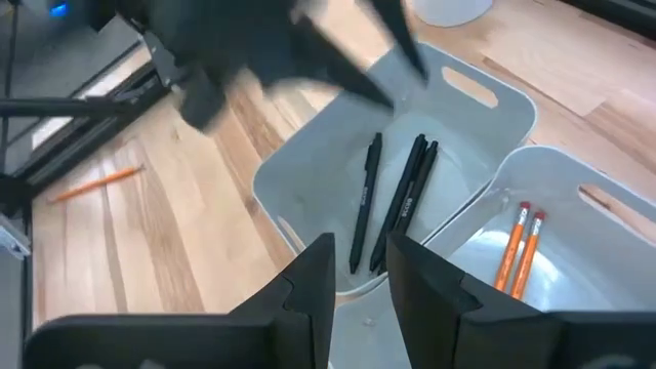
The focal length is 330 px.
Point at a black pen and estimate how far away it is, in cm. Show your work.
Position in the image: (372, 162)
Edge pixels: (352, 273), (377, 134)
Apparent size = sqrt((377 - 352)**2 + (273 - 134)**2) = 141 px
True size ~ 14.2 cm
Distance = focal length * true size / apparent size = 330 * 14.2 / 141 = 33.2 cm
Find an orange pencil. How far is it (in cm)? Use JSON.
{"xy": [525, 205], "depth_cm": 26.2}
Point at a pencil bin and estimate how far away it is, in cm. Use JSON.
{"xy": [469, 113], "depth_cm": 29.0}
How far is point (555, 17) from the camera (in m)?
0.339
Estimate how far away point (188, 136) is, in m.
0.471
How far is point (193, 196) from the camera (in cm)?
41.7
